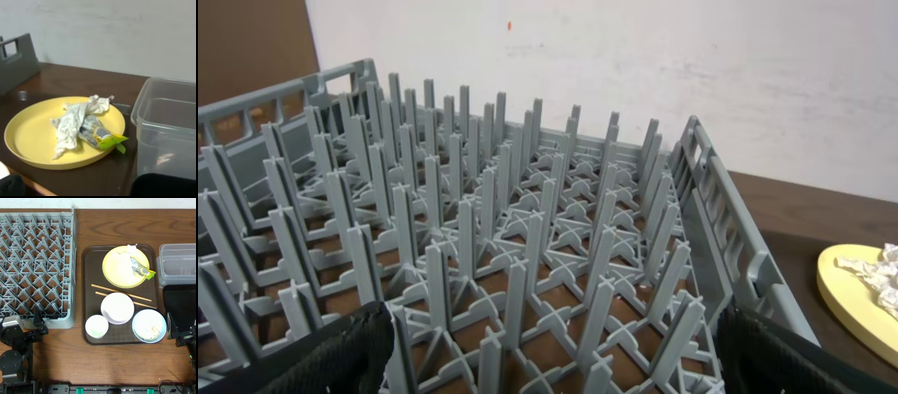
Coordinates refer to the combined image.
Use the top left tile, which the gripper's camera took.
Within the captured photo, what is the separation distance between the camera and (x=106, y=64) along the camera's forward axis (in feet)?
2.123

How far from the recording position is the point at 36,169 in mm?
339

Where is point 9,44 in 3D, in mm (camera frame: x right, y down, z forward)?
(-188, -115, 560)

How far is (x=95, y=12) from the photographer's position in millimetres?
598

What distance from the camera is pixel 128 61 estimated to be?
618 millimetres

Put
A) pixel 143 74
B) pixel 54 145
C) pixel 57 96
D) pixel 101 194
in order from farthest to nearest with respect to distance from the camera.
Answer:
pixel 143 74 > pixel 57 96 > pixel 54 145 > pixel 101 194

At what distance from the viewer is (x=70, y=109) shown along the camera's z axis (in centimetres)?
41.5

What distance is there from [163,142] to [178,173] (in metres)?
0.058

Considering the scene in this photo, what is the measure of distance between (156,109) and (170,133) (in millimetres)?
124

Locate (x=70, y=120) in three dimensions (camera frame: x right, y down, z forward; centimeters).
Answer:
(-4.2, 3.6, 38.2)

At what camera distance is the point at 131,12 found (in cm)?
56.2

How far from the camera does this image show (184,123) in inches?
14.45

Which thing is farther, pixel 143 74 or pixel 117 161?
pixel 143 74

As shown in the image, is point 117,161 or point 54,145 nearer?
point 117,161

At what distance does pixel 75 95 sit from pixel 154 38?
232mm

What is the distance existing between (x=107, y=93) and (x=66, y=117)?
17.2 centimetres

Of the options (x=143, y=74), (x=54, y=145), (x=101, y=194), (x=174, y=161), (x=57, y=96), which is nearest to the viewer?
(x=174, y=161)

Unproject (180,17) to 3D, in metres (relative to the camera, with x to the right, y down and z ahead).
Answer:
(0.187, -0.183, 0.522)

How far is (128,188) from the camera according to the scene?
0.970 feet

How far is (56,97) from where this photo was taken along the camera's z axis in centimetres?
52.1

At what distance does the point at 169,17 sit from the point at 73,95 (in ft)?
0.917

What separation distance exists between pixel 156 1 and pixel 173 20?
0.056m

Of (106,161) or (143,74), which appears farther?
(143,74)
